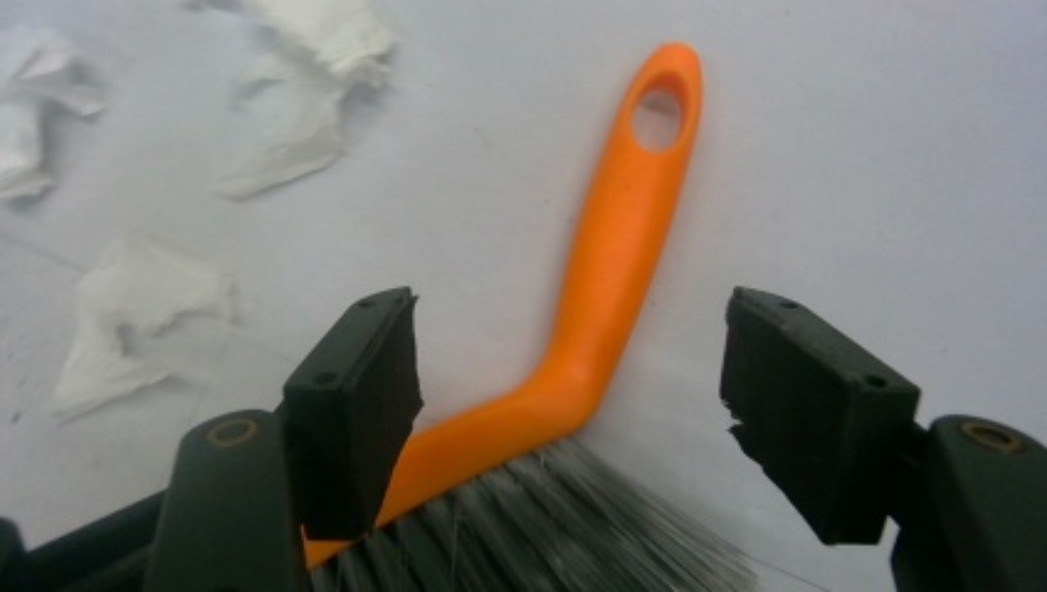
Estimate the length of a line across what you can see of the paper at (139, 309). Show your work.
Real span ~ 5.2 cm
Edges: (59, 381), (196, 260)
Span in the image = sqrt((196 - 59)**2 + (381 - 260)**2) = 183 px
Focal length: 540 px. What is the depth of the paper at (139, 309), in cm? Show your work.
Distance from the camera = focal length * real span / span in the image = 540 * 5.2 / 183 = 15.3 cm
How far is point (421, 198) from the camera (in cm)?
16.4
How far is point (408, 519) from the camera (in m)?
0.135
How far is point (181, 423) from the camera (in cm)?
15.7
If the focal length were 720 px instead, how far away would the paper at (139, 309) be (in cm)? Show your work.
Distance from the camera = focal length * real span / span in the image = 720 * 5.2 / 183 = 20.5 cm
